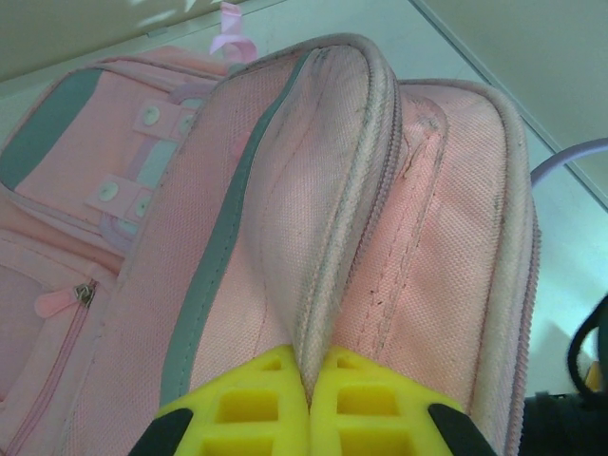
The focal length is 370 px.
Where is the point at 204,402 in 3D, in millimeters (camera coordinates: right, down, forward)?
(-18, 31, 65)

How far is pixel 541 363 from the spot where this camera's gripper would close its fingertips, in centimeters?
38.8

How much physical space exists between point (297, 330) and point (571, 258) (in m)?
0.473

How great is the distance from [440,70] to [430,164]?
48.1 centimetres

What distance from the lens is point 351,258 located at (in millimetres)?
80

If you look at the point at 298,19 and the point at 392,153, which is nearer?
the point at 392,153

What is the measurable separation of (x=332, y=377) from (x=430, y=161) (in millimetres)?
57

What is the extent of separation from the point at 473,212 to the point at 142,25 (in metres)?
0.482

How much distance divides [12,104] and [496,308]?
0.467 m

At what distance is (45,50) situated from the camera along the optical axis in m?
0.399

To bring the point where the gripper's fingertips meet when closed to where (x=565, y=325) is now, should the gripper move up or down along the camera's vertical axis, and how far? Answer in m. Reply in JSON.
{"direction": "down", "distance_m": 0.071}

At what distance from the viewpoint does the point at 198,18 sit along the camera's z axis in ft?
1.524

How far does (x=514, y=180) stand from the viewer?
0.290 feet

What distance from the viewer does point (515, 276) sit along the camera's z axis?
0.083 meters

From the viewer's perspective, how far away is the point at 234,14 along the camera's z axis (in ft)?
1.520

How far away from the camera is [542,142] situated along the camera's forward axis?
1.682 ft

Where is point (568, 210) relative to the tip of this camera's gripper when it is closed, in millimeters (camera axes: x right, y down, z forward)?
(326, -56, 365)

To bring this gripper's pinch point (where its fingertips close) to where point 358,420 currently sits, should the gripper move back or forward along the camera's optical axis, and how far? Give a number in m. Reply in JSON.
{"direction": "back", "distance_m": 0.034}

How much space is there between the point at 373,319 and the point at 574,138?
1.979 feet

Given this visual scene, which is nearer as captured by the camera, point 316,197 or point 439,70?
point 316,197

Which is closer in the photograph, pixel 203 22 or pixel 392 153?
pixel 392 153

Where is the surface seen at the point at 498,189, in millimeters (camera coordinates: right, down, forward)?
(47, -9, 89)

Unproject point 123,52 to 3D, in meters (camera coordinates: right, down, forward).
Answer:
(-0.205, -0.199, 0.421)

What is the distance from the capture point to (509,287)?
0.083 metres

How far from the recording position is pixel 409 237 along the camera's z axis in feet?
0.294
